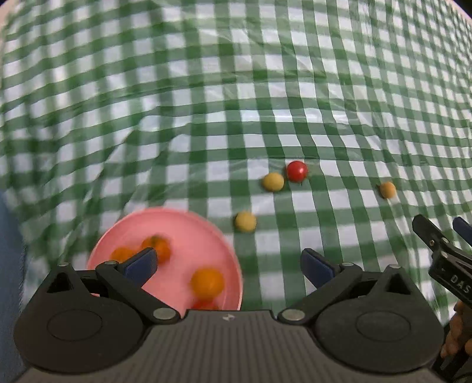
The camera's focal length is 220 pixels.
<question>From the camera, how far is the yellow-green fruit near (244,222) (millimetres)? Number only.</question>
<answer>280</answer>
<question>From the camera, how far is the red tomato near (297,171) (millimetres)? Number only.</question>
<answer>308</answer>
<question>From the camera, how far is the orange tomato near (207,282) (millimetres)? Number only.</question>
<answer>223</answer>
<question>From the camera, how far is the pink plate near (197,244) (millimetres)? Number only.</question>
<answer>267</answer>
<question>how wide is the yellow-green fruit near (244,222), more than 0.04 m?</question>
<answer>no</answer>
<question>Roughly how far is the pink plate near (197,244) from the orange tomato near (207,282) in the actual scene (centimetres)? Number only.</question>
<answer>5.8</answer>
